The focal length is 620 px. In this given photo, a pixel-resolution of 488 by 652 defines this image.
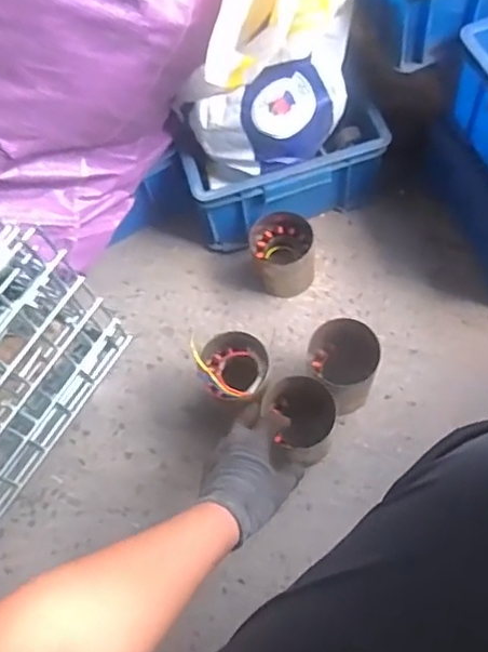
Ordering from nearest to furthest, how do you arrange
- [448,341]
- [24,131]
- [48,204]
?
[24,131], [48,204], [448,341]

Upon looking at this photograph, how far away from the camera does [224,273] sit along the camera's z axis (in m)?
0.984

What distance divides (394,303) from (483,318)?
0.132 meters

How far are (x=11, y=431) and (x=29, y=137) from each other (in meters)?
0.349

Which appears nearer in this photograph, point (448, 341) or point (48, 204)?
point (48, 204)

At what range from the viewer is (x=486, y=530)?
0.350 metres

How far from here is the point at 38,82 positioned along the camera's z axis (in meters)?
0.652

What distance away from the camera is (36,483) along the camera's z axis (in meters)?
0.876

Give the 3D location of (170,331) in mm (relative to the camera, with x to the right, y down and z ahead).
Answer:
(-111, 8, 946)

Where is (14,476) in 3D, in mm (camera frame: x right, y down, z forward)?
(-267, 176, 742)

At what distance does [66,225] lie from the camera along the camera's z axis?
30.75 inches

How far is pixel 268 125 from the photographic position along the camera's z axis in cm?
81.6

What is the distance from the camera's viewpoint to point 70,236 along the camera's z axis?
0.786 m

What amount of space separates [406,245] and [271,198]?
23.9cm

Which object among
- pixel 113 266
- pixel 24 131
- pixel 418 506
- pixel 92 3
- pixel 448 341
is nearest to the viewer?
pixel 418 506

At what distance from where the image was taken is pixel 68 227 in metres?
0.784

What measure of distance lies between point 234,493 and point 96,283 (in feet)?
1.681

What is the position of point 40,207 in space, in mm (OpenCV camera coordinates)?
(-253, -148, 791)

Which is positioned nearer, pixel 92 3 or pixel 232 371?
pixel 92 3

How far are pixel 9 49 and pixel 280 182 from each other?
389 millimetres

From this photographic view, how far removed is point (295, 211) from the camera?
3.089ft

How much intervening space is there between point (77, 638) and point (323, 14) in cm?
69.0

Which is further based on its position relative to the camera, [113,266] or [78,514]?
[113,266]
